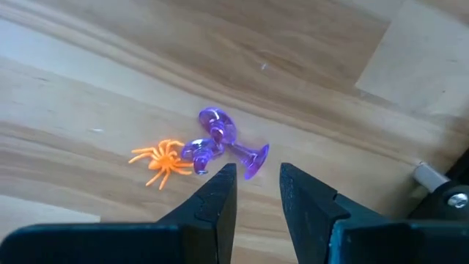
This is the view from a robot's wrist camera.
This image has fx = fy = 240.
Query: Determine whether the orange spider is within 0.078 m of the end-effector fingertips.
Result: Yes
